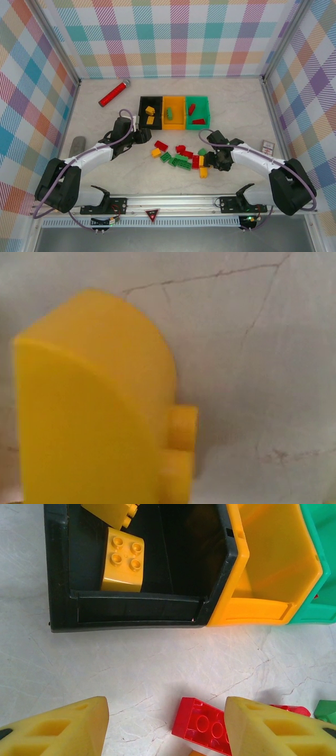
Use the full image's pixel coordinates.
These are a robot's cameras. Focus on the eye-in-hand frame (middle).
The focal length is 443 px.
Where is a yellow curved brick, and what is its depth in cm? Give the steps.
Pixel: (98, 458)
Edges: (20, 463), (192, 454)
Apparent size = √((192 − 20)² + (463 − 454)²) = 172 px
True size ≈ 2.6 cm
Depth = focal length × true size / apparent size = 443 × 2.6 / 172 = 6.7 cm
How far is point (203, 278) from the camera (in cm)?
8.0
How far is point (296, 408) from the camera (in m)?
0.087
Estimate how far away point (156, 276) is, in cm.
8.1
